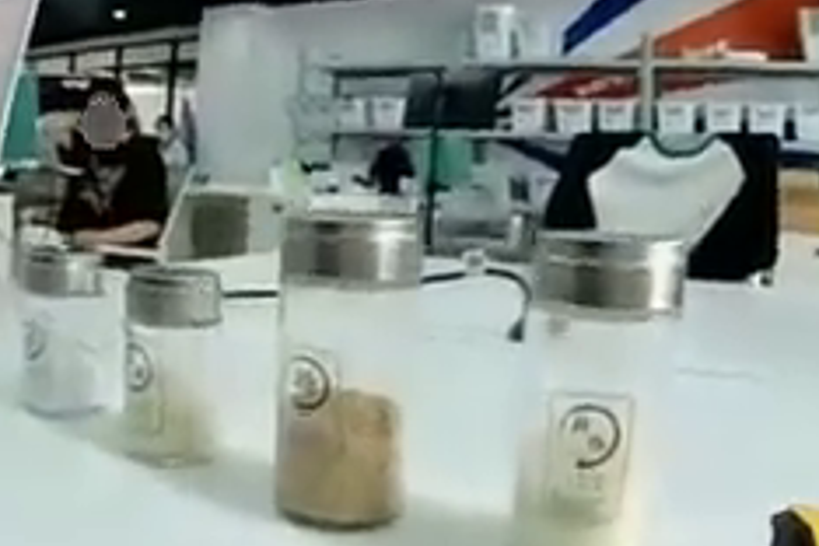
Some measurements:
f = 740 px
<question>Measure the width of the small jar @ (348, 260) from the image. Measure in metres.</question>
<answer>0.045 metres.</answer>
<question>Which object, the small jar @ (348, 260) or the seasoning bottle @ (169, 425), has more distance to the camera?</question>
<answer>The seasoning bottle.</answer>
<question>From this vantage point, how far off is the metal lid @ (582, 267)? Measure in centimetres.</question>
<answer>21.8 centimetres.</answer>
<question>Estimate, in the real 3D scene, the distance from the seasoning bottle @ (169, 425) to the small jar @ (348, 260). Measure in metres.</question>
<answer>0.124 metres.</answer>
